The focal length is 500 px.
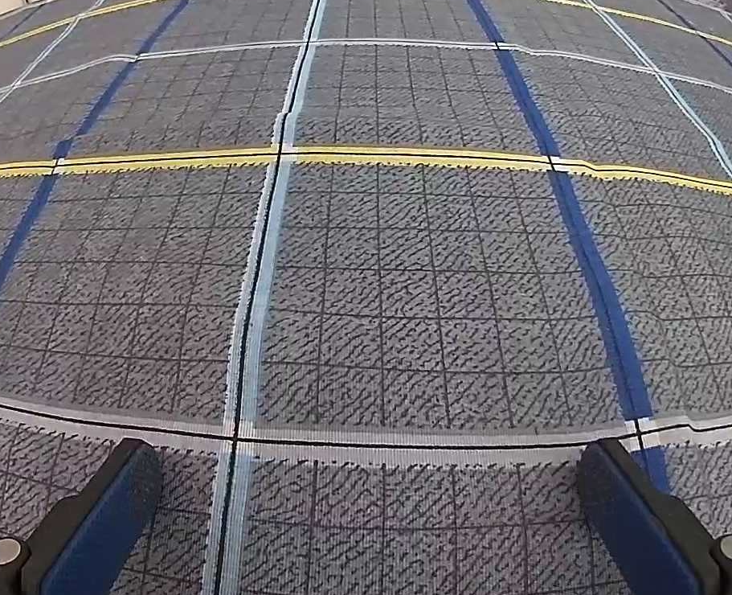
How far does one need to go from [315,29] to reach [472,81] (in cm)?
10.2

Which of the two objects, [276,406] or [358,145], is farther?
[358,145]

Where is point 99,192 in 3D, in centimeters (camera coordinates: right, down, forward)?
(-10.6, -4.2, 17.1)

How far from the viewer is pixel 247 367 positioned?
0.419 ft

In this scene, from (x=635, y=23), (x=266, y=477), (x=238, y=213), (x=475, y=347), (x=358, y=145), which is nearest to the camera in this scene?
(x=266, y=477)

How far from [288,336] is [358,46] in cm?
17.9

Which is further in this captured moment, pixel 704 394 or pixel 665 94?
pixel 665 94

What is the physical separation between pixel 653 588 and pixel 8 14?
66.7 cm

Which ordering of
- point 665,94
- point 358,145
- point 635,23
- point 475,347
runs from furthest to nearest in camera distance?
point 635,23, point 665,94, point 358,145, point 475,347

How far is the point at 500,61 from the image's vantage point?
229 mm

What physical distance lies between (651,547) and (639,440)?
0.159 feet

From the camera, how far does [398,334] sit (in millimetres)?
134

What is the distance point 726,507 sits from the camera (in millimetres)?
98

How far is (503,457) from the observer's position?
0.11 metres

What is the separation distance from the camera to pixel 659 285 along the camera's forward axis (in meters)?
0.14

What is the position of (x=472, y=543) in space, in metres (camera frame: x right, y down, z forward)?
(0.024, 0.056, 0.100)

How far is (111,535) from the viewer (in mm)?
80

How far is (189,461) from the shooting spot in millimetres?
112

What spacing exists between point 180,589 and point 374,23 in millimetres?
284

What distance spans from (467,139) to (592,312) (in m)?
0.09

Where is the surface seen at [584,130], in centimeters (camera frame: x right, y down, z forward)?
(9.7, -7.4, 19.4)

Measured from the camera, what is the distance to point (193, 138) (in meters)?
0.19

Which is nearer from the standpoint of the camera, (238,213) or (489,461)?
(489,461)
